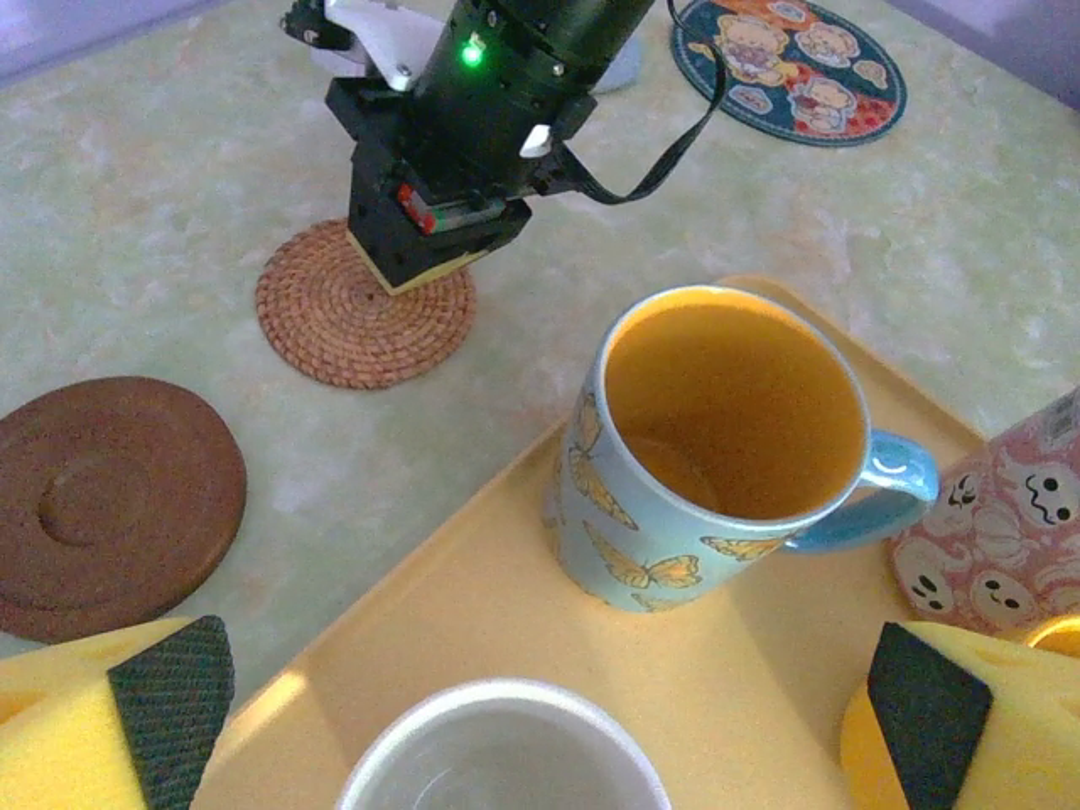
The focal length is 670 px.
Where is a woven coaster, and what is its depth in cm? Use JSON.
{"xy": [331, 321], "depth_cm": 32.4}
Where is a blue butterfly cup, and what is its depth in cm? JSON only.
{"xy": [718, 448], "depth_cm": 28.4}
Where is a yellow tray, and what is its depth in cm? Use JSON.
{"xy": [733, 684], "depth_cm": 26.9}
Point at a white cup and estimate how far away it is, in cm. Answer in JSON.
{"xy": [500, 743], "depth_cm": 19.3}
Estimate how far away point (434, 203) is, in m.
0.238
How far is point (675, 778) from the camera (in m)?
0.249
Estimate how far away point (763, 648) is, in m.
0.277
